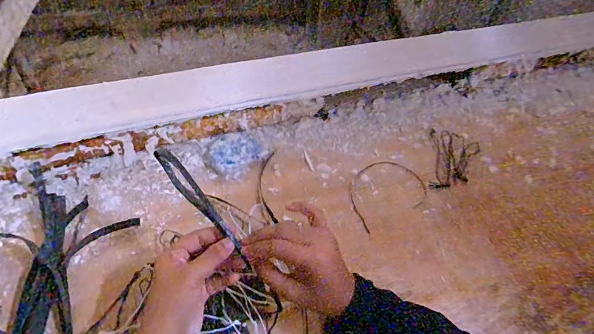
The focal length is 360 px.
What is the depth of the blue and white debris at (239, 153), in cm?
58.8
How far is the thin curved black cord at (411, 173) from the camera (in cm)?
58.0
